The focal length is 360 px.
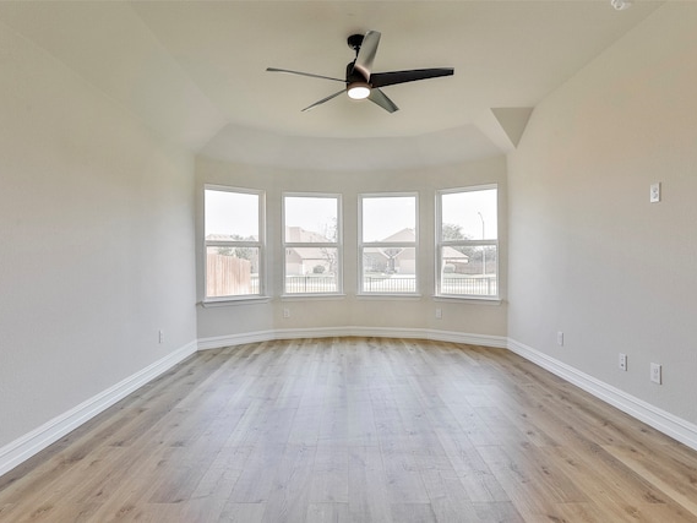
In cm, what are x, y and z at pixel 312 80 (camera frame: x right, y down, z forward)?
(-32, -161, 320)

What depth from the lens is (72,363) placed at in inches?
97.7

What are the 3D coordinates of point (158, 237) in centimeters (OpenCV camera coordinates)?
(-192, -25, 364)

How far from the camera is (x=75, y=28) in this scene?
7.28 ft

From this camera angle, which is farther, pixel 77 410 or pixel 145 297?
pixel 145 297

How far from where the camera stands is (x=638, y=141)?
257 cm

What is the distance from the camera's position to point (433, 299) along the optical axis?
5.06 m

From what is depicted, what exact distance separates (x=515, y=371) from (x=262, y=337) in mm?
3163

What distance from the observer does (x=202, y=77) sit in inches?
125

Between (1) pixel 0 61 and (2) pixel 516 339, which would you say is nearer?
(1) pixel 0 61

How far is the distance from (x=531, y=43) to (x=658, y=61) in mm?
809

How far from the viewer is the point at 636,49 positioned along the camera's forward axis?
2522 mm

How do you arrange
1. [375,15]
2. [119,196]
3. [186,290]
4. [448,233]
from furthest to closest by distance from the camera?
[448,233]
[186,290]
[119,196]
[375,15]

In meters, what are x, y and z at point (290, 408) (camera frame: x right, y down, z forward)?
(-0.44, 1.13, 2.78)

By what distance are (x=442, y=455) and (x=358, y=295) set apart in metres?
3.27

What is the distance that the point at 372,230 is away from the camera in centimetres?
531

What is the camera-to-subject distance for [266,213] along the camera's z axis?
500 centimetres

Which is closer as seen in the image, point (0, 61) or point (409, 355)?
point (0, 61)

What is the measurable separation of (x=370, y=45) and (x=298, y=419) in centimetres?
257

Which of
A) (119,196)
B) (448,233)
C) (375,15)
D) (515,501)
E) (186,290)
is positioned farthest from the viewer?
(448,233)

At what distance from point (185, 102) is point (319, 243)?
248 cm

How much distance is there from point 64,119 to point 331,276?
11.7 feet

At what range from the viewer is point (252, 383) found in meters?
3.32
